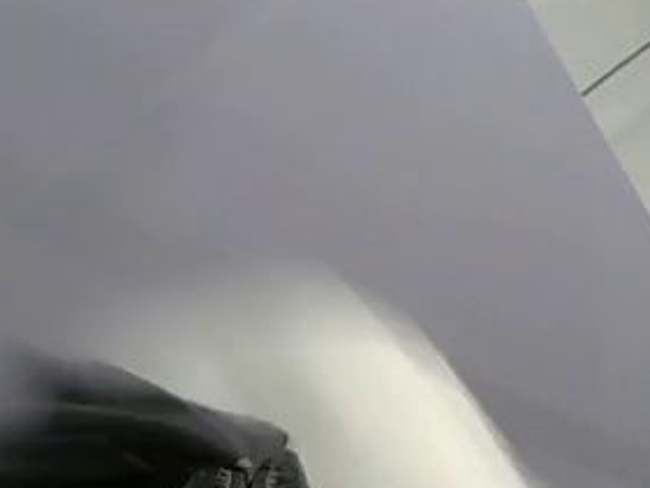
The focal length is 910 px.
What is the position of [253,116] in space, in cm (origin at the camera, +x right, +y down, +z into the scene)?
(-6.1, -10.5, 78.8)

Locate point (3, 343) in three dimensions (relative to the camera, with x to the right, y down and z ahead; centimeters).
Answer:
(-27.5, 8.5, 76.2)

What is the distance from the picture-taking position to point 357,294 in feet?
2.715

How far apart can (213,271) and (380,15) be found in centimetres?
26.0

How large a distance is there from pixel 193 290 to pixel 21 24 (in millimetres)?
254

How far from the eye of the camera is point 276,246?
2.643 feet

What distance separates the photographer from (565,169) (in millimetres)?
859

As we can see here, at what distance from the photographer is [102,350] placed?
781mm

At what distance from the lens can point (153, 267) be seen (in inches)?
30.84

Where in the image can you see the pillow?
(366,403)

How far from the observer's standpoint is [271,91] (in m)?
0.789

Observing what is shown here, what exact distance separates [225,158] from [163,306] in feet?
0.453

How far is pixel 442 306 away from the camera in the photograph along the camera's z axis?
0.847 metres

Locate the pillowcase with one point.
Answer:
(31, 461)

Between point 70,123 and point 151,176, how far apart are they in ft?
0.255

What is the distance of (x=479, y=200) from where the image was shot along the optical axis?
2.766 ft
